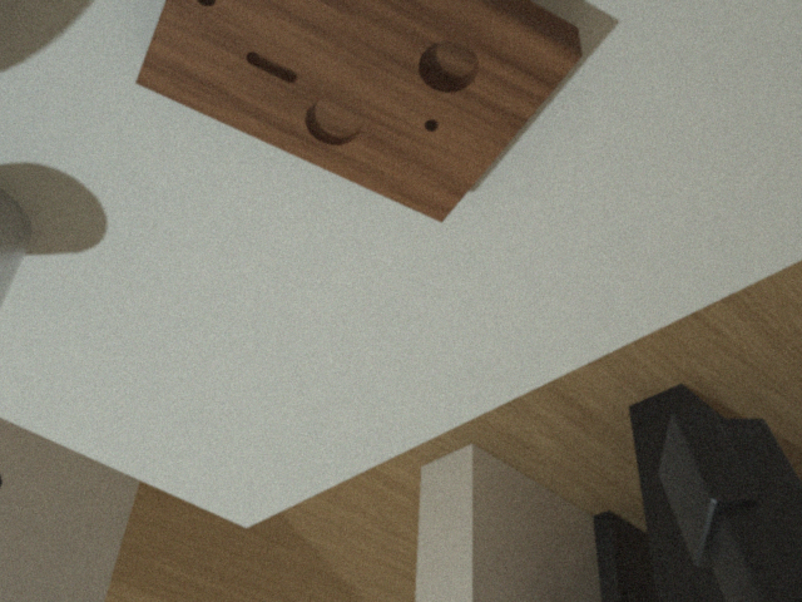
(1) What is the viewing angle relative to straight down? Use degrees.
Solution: Roughly 49°.
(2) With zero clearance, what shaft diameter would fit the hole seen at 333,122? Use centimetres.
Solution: Roughly 1.7 centimeters.
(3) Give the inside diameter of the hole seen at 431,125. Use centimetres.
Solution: Roughly 0.4 centimeters.
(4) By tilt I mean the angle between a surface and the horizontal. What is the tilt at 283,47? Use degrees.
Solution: Roughly 0°.
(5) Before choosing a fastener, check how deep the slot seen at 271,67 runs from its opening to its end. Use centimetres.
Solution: Roughly 0.3 centimeters.
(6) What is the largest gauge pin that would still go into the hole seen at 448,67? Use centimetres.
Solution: Roughly 1.7 centimeters.
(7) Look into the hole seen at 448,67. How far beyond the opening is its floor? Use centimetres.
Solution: Roughly 0.7 centimeters.
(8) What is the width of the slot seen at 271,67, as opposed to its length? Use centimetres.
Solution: Roughly 0.4 centimeters.
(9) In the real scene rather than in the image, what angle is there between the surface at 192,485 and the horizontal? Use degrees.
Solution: Roughly 0°.
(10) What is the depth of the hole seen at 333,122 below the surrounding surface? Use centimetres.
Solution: Roughly 0.4 centimeters.
